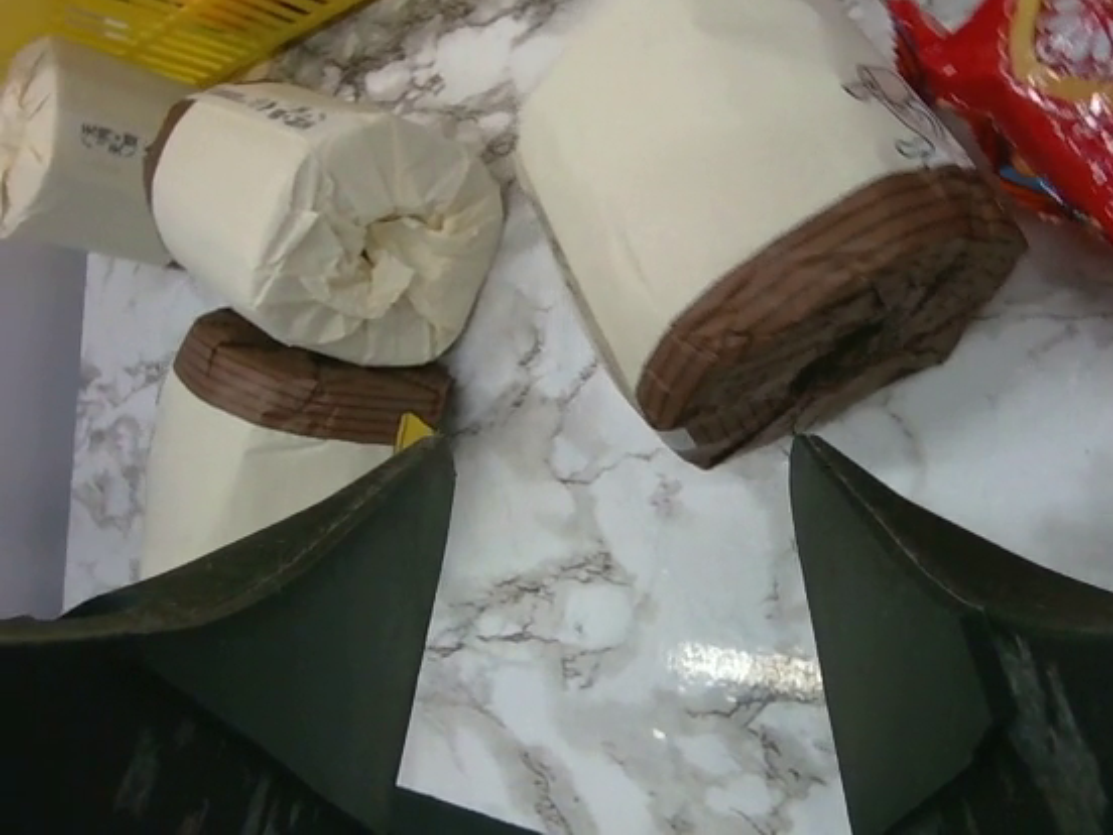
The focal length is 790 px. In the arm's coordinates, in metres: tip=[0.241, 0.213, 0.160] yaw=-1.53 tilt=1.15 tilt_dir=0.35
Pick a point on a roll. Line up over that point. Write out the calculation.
Roll: pixel (781, 241)
Going straight down, the gripper lands at: (881, 475)
Error right in the image ≈ 0.018 m (measured in the arm's xy plane; from this camera angle, the point appears left of the landing spot)
Error up in the image ≈ 0.049 m
Image right, in the arm's axes = (cos(yaw), sin(yaw)) = (cos(-1.53), sin(-1.53)) = (0.041, -0.999)
Image up, in the arm's axes = (-sin(yaw), cos(yaw)) = (0.999, 0.041)
Move = error right × image right + error up × image up = 0.018 × (0.041, -0.999) + 0.049 × (0.999, 0.041) = (0.050, -0.016) m
New position = tip + move = (0.241, 0.213) + (0.050, -0.016) = (0.291, 0.197) m
Length of the move = √(0.050² + (-0.016)²) = 0.052 m
Lined up to begin with (within 0.02 m)? 0.052 ≥ 0.02, so no
